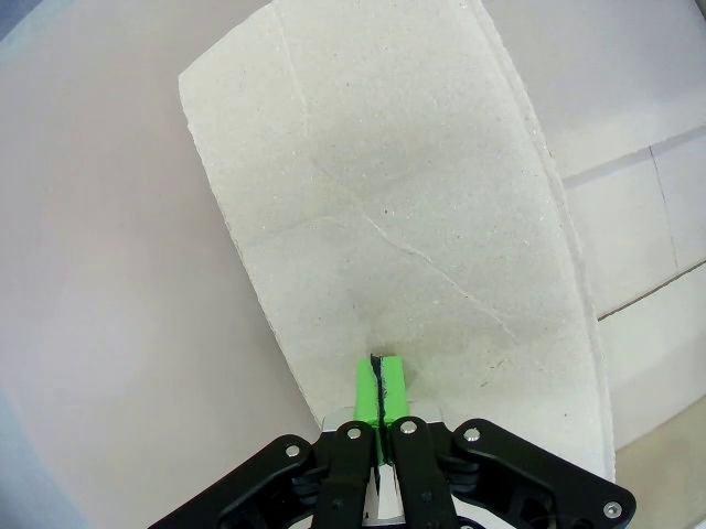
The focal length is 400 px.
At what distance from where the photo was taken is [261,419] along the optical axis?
260 millimetres

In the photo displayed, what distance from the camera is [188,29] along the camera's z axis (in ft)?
0.70

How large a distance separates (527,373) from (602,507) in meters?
0.08

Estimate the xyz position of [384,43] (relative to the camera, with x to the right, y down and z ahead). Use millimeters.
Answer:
(11, -78, 122)

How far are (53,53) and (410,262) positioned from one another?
0.32 metres

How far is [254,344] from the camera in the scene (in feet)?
0.82

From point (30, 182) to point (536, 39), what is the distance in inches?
14.99

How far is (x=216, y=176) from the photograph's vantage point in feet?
0.53

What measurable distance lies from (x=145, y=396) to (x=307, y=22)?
0.27 meters

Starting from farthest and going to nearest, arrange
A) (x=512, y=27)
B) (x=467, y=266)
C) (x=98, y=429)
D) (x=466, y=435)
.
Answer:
1. (x=98, y=429)
2. (x=512, y=27)
3. (x=467, y=266)
4. (x=466, y=435)

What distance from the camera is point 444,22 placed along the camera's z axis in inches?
4.46

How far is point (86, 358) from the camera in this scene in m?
0.27

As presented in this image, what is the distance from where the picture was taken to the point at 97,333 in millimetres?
259

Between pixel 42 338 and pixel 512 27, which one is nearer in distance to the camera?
pixel 512 27

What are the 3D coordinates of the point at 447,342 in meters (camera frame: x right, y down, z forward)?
(0.036, 0.027, 0.145)

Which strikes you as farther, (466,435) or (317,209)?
(317,209)

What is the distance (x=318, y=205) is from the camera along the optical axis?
149 millimetres

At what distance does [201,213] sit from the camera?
0.23 m

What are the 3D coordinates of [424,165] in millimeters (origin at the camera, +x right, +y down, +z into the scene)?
(25, -35, 131)

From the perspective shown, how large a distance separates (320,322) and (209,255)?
11.3 cm

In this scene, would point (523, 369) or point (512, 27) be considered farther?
point (512, 27)

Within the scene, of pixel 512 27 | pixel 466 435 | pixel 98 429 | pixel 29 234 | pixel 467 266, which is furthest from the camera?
pixel 98 429

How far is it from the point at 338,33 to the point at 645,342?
274 mm
